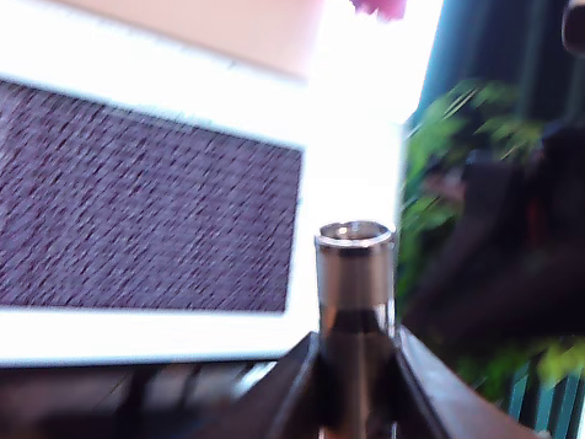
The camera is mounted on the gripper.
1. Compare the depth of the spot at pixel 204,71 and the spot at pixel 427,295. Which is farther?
the spot at pixel 204,71
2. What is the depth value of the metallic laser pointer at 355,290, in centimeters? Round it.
about 11cm
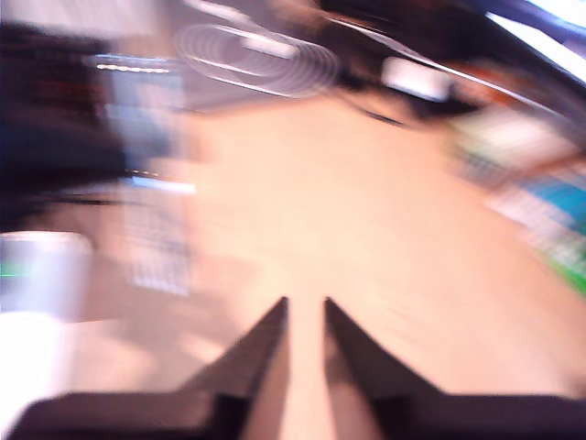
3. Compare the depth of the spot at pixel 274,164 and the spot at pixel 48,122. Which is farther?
the spot at pixel 274,164
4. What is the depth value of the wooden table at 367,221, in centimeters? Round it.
about 51cm
